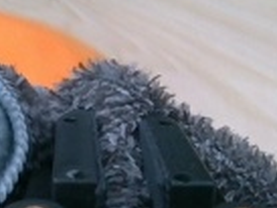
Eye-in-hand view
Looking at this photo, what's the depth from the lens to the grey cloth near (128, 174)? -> 9.0 cm
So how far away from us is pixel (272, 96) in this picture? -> 26.0 cm
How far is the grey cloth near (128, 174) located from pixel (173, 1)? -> 29.8 cm
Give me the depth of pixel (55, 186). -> 7.1 cm
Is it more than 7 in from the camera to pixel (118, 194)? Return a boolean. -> false
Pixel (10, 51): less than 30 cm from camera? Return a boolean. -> true
